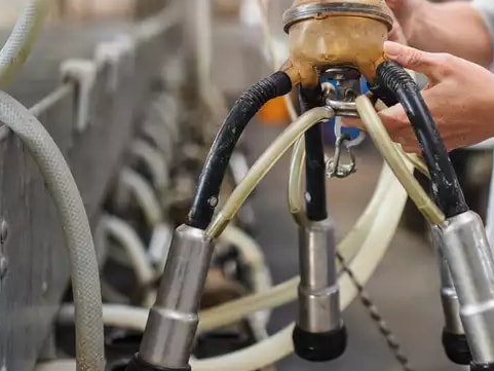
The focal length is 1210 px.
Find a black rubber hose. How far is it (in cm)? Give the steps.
Location: (424, 138)
Edge pixels: (390, 62), (459, 213)
Size in the image = √((459 − 390)² + (213 − 62)²) = 166 px
True size ≈ 12.9 cm
Distance from the camera = focal length × true size ÷ size in the image = 1210 × 12.9 ÷ 166 = 94.0 cm
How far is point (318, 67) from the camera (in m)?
1.02
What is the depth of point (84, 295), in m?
1.04
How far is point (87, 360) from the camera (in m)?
1.05
